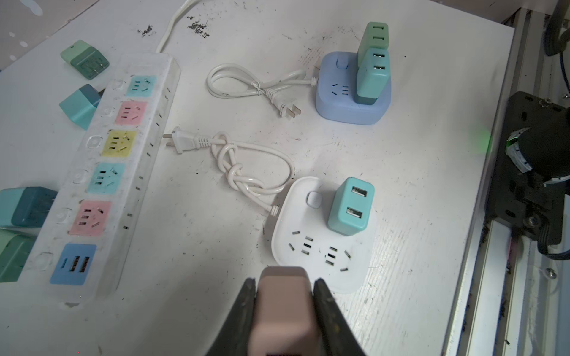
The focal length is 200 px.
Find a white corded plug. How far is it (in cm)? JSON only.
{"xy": [187, 140], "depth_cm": 25.5}
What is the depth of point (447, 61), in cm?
32.5
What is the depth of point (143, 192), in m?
0.24
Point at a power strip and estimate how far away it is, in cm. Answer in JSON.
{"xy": [72, 271], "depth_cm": 19.4}
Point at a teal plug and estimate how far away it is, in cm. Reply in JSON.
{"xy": [373, 76], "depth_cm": 22.1}
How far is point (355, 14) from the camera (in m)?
0.37
